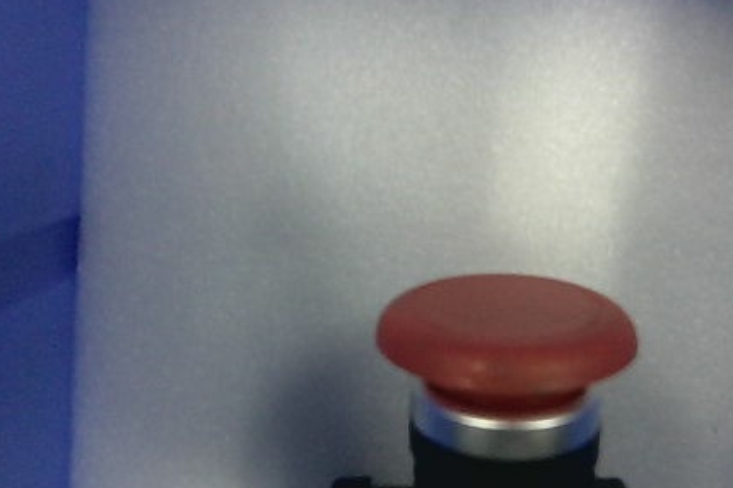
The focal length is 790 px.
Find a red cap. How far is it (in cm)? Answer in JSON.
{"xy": [498, 343], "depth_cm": 12.3}
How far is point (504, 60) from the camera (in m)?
0.142
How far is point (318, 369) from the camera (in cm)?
15.2
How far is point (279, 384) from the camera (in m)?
0.152
